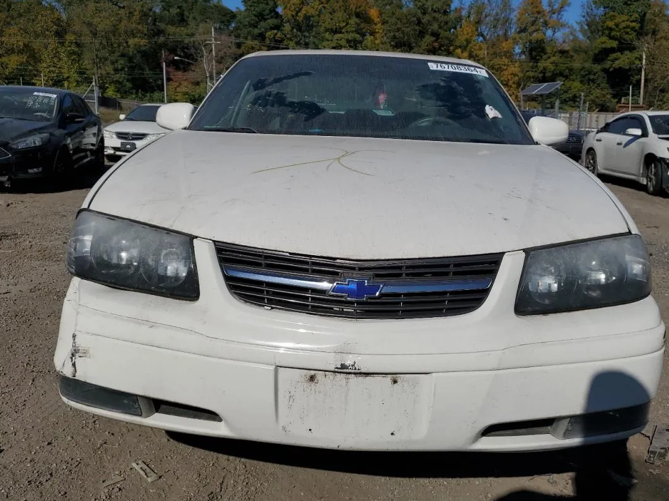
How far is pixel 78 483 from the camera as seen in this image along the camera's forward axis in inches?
87.3

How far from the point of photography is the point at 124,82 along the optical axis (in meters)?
67.0

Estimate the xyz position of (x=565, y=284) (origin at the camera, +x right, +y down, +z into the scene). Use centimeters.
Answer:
(71, 10, 190)

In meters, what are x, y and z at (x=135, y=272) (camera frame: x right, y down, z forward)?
(-0.62, 0.07, 1.97)

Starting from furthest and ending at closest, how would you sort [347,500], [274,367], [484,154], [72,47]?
[72,47]
[484,154]
[347,500]
[274,367]

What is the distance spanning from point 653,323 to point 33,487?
2.12m

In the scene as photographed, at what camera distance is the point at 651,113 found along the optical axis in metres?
11.4

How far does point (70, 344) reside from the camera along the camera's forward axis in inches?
76.7

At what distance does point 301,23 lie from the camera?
7396 centimetres

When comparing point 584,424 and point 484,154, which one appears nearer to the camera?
point 584,424

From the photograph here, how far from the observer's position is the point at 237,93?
3.21 m

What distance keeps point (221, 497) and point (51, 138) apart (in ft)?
26.8

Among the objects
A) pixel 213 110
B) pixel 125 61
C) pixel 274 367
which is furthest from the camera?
pixel 125 61

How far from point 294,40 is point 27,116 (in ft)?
223

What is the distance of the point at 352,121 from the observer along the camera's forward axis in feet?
9.86

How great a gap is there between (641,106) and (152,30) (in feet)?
180

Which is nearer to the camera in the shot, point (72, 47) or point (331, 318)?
point (331, 318)

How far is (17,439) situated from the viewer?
248 centimetres

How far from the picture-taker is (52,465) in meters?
2.31

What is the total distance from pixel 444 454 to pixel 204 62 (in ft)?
204

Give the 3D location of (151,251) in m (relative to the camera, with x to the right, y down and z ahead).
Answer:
(-0.56, 0.00, 1.95)

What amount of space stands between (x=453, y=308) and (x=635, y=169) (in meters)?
10.9

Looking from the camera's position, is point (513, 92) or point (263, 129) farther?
point (513, 92)
